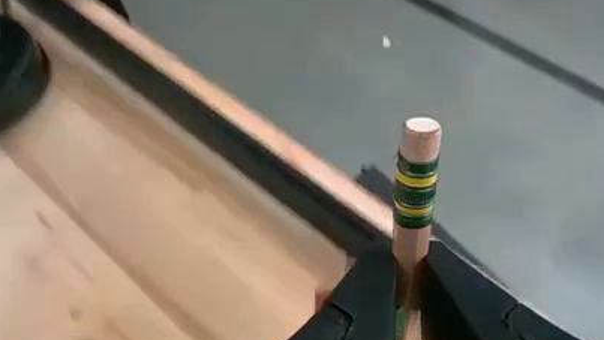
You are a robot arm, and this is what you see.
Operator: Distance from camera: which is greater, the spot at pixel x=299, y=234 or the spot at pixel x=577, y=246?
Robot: the spot at pixel x=577, y=246
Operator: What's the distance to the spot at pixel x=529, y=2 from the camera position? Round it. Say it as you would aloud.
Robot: one hundred eighty centimetres
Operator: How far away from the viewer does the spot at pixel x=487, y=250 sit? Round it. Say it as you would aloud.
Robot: one hundred twenty centimetres
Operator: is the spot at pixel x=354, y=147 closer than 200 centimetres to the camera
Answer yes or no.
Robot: yes
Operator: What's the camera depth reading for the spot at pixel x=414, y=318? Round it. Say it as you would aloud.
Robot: nine centimetres
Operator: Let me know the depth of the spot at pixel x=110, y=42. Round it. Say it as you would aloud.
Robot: forty-two centimetres
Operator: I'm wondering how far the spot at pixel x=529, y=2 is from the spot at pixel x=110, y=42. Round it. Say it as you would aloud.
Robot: one hundred eighty-two centimetres
